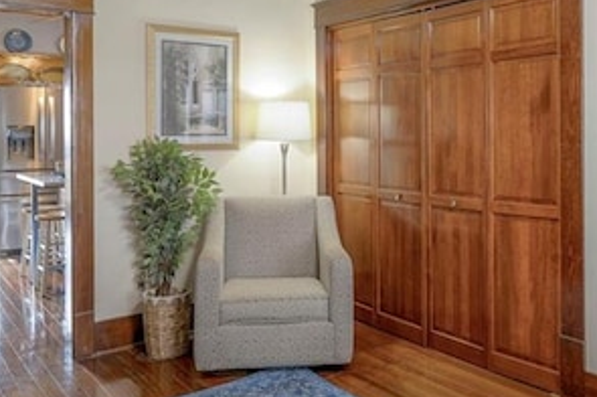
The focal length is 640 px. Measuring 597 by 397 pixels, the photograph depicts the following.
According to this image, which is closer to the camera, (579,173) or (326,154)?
(579,173)

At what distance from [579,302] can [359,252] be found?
1.76 meters

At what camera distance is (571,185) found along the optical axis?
2959mm

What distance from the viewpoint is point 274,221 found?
4.02m

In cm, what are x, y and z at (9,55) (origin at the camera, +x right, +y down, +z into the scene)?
(-322, -161, 733)

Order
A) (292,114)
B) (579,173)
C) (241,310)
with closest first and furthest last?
(579,173), (241,310), (292,114)

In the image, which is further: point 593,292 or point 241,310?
point 241,310

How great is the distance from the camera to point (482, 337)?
11.6 feet

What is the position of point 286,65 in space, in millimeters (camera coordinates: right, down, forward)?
(-76, -977, 4656)

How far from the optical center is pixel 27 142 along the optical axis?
769 cm

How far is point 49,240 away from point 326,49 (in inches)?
122

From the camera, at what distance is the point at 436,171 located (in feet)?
12.4

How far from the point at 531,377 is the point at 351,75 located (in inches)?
89.9

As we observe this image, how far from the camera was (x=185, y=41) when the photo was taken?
4.21 metres

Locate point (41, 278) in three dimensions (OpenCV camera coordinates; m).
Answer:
(-2.21, 0.68, 5.74)

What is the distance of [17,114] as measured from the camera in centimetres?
760

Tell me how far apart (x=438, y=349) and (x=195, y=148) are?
6.66 ft

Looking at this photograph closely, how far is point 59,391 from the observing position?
11.3 ft

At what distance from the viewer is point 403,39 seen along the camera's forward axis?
3.94 metres

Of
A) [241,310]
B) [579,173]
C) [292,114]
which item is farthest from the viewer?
[292,114]

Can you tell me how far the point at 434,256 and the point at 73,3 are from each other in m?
2.61

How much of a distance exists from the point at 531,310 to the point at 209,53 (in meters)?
2.61

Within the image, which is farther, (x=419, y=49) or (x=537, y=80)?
(x=419, y=49)
